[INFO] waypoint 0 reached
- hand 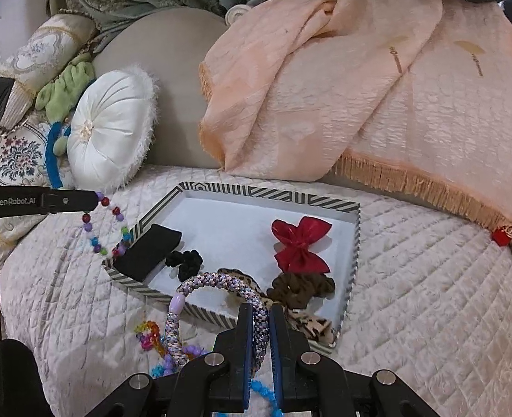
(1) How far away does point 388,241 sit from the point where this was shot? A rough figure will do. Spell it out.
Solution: three hundred sixteen millimetres
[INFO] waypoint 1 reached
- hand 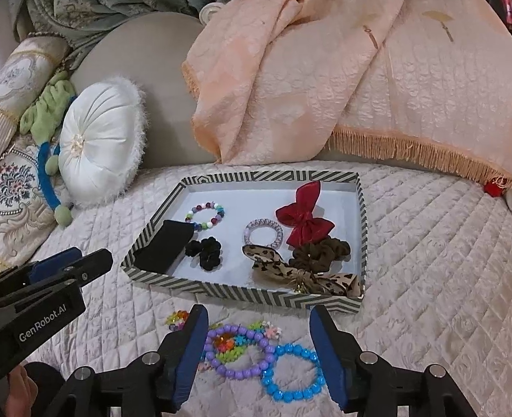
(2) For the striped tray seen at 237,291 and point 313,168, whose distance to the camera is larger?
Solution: point 313,168
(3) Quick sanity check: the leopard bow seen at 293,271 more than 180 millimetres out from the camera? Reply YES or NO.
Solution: YES
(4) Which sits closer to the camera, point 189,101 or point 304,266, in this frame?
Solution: point 304,266
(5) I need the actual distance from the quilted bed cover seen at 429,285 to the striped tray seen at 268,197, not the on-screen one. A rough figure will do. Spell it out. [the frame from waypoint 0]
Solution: two hundred seventy-eight millimetres
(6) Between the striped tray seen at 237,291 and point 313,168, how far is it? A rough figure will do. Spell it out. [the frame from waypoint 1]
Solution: three hundred six millimetres
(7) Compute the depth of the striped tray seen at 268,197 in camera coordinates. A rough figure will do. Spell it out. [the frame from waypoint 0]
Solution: three hundred ninety-eight millimetres
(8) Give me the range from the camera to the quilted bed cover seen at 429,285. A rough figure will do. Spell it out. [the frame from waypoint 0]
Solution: two hundred forty-four millimetres
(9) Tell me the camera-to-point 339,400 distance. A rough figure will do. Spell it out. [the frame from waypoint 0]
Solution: forty-five millimetres
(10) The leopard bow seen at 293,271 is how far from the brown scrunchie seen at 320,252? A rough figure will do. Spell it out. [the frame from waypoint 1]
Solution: thirty-nine millimetres
